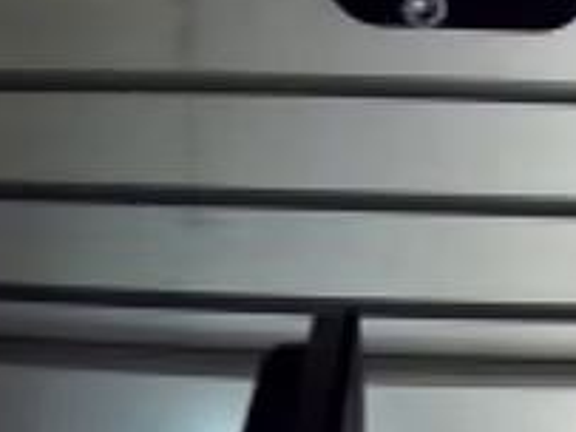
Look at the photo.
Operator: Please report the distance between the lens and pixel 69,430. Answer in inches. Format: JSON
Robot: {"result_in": 19.8}
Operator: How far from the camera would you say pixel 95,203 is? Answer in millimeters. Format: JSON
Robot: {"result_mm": 473}
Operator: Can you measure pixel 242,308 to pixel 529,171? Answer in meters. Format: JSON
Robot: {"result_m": 0.140}
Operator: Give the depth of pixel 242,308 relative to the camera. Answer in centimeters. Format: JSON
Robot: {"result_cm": 48.6}
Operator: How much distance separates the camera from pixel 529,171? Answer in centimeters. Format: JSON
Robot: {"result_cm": 44.4}
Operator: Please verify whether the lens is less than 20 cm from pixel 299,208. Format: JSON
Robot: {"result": false}
